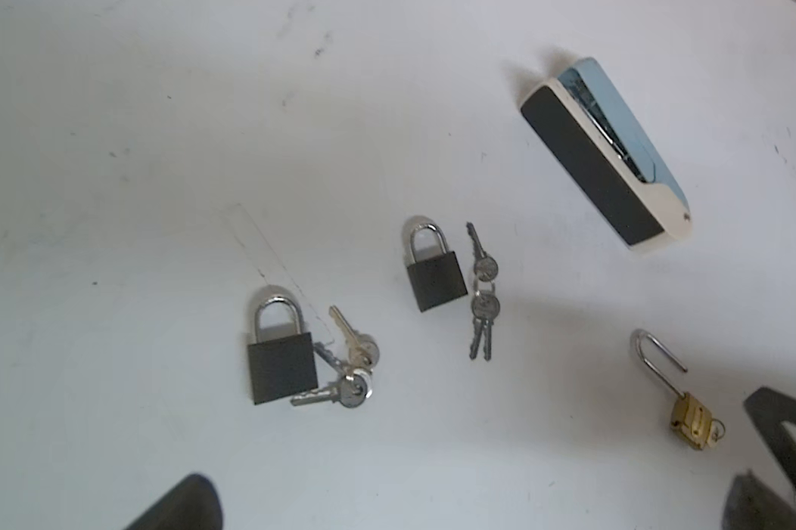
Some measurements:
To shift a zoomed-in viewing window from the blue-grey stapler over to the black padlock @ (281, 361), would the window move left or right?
left
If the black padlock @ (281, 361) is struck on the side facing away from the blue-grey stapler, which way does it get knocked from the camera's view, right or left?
right
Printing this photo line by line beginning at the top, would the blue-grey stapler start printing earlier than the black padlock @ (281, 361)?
yes
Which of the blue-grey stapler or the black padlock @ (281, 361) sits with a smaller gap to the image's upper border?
the blue-grey stapler
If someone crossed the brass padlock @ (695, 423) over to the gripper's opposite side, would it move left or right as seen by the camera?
left
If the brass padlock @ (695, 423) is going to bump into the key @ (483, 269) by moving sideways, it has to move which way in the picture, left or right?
left
